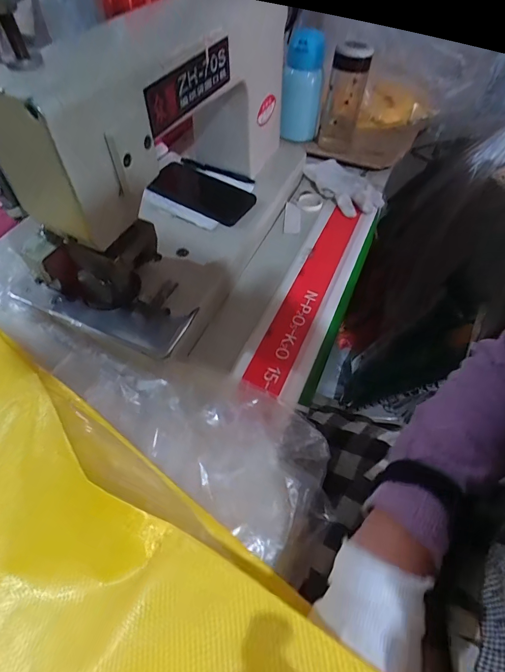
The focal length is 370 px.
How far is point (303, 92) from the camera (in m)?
0.692
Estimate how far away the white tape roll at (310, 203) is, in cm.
67.2
